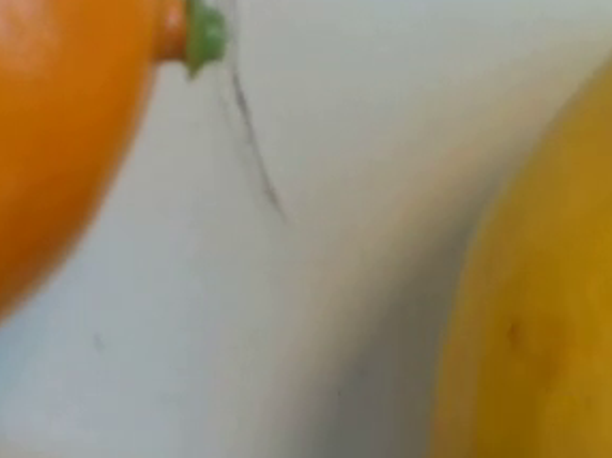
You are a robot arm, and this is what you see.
Euclidean distance pixel <546, 339> to pixel <334, 9> (inches) = 2
deeper object, pixel <546, 339> vs pixel <187, 309> = pixel <187, 309>
pixel <155, 281> camera distance (inches) = 6
viewer distance to pixel <16, 444> (inches) = 6
depth of pixel <330, 103> (inches) = 5
pixel <334, 9> depth (inches) = 5
pixel <313, 304> distance from lens (inches) = 6
